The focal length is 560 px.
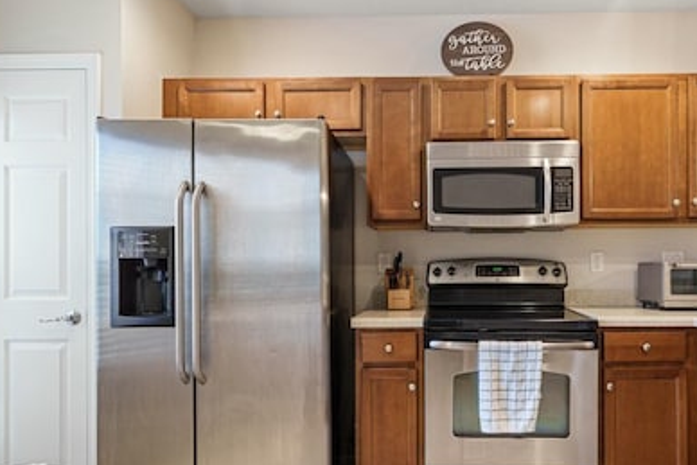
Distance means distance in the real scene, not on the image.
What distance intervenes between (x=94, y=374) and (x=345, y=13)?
7.38 ft

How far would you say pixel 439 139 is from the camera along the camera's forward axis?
113 inches

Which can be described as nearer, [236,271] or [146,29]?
[236,271]

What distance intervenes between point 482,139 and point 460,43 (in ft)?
1.85

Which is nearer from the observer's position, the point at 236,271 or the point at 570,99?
the point at 236,271

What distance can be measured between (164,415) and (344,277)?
1.03 meters

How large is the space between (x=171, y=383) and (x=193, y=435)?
0.23 meters

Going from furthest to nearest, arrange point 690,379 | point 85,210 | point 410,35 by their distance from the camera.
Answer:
point 410,35, point 85,210, point 690,379

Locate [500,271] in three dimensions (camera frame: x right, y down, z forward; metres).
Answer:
(0.83, 0.21, 2.92)

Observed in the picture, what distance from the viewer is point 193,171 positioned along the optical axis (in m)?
2.39

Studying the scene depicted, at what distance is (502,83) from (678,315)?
4.77 feet

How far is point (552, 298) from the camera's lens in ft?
9.53

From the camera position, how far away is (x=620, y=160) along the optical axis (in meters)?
2.71

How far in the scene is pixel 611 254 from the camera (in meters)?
3.00

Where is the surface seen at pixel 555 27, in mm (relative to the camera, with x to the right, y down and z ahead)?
(1190, -1171, 3083)

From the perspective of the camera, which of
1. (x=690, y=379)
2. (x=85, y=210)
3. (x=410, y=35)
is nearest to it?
(x=690, y=379)

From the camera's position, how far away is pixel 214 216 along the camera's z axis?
2.36 metres

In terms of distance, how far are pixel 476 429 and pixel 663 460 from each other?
2.82 feet

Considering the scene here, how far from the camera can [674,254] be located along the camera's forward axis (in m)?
2.93

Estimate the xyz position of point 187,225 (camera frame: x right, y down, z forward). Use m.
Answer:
(-0.62, -0.02, 2.34)

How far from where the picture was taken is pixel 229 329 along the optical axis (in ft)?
7.68

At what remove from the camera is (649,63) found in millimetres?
2980
